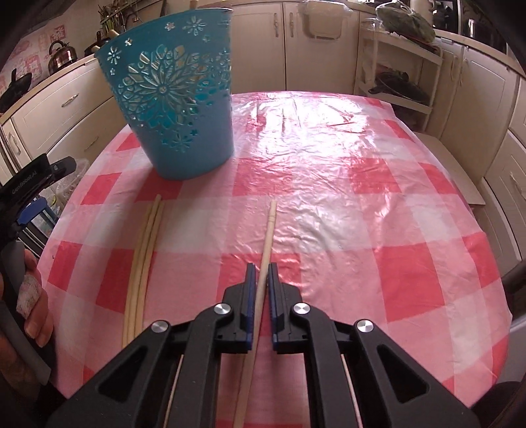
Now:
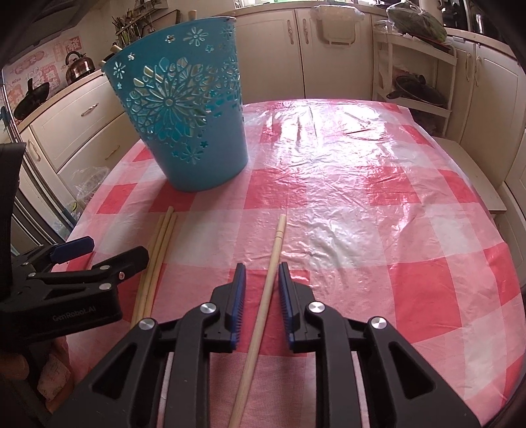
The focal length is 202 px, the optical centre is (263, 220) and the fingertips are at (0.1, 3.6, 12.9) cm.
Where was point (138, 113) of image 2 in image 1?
[130, 99]
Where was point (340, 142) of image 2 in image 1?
[324, 134]
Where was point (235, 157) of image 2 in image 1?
[223, 146]
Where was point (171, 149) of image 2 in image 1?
[161, 137]
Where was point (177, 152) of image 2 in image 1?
[166, 140]
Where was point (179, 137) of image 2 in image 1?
[170, 125]
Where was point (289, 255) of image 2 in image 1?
[279, 239]
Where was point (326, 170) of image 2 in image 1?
[311, 160]
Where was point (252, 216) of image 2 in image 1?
[241, 203]
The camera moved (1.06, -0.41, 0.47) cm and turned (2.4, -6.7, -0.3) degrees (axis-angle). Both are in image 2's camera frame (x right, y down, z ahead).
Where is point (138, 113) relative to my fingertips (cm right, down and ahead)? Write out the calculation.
In image 1: (130, 99)
Lens distortion: too large to triangulate
Depth ~ 12.8 cm
Right of the camera ~ -10.4 cm
Down from the camera ~ -9.0 cm
Offset = (right, down, depth) - fingertips = (-10.4, -9.0, 12.8) - (0.1, 3.6, 12.9) = (-10.5, -12.6, -0.1) cm
Would the fingertips close on that exact spot? no
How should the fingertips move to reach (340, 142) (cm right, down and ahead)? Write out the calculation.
In image 1: (324, 134)
Lens distortion: too large to triangulate
Depth ~ 22.5 cm
Right of the camera ~ 9.6 cm
Down from the camera ~ -9.6 cm
Offset = (right, down, depth) - fingertips = (9.6, -9.6, 22.5) - (0.1, 3.6, 12.9) = (9.5, -13.2, 9.6) cm
Would the fingertips close on that exact spot? no
